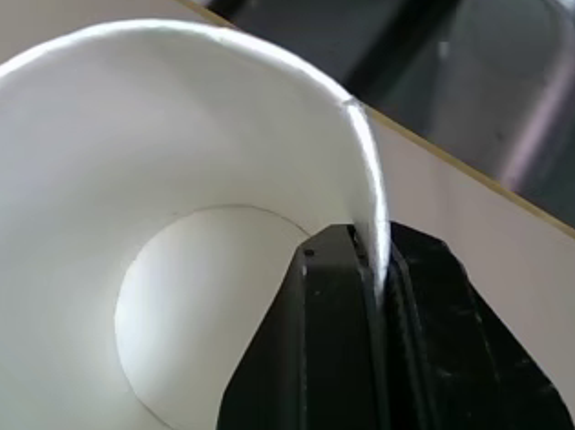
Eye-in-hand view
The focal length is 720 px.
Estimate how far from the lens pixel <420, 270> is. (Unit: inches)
It's roughly 3.0 inches from the lens.
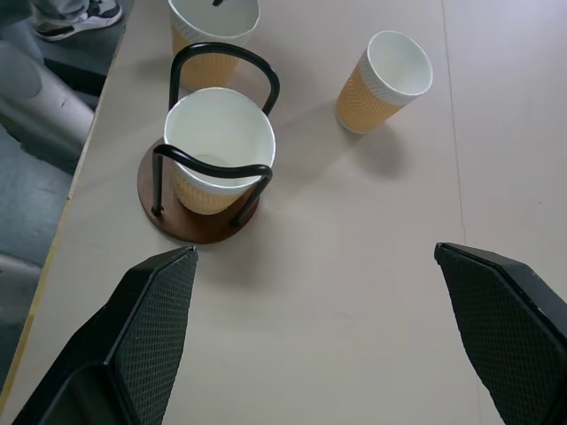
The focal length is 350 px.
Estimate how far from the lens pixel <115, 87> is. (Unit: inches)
It's roughly 12.3 inches from the lens.
